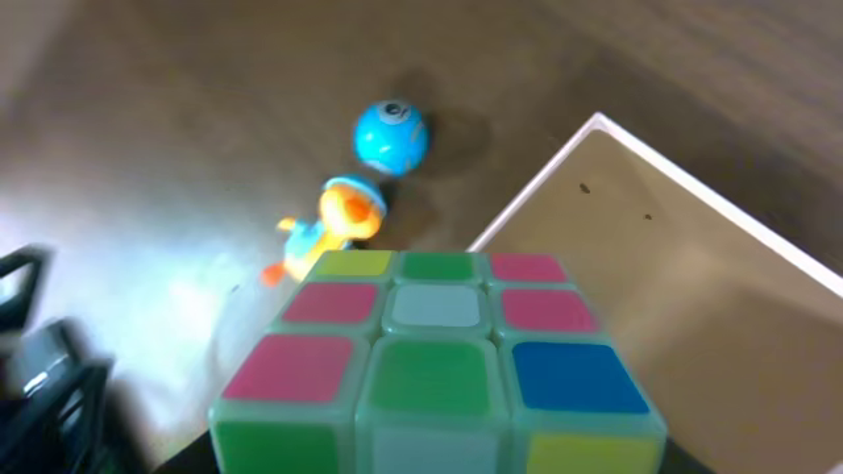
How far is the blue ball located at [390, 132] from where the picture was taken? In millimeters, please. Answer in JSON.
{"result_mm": 332}
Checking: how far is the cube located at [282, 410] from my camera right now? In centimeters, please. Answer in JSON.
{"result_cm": 5.7}
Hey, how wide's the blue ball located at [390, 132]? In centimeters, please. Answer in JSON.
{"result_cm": 5.8}
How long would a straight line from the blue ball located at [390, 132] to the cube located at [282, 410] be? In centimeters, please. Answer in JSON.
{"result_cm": 29.4}
